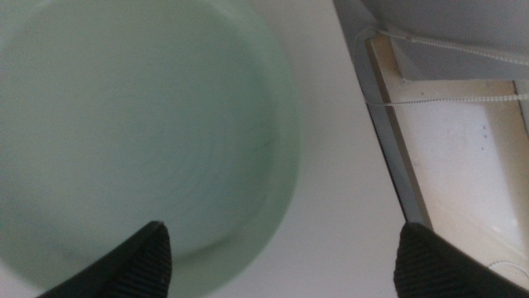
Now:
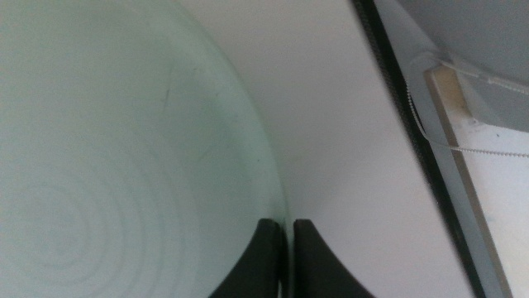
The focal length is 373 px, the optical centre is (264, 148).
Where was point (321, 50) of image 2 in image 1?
out of view
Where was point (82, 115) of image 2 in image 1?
out of view
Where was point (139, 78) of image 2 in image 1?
out of view
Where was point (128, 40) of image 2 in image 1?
out of view
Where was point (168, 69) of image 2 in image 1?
out of view
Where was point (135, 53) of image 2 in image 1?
out of view
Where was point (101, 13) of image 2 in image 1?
out of view
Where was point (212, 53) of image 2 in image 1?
out of view
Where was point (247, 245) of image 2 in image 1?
on the gripper
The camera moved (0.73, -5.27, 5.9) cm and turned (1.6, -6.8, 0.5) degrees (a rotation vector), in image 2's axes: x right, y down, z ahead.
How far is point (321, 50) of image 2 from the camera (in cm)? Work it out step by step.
Same point in image 1: out of view, so can't triangulate
Depth by eye ≈ 13.8 cm
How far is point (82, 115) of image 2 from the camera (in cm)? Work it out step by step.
Same point in image 1: out of view, so can't triangulate
Depth by eye ≈ 13.8 cm
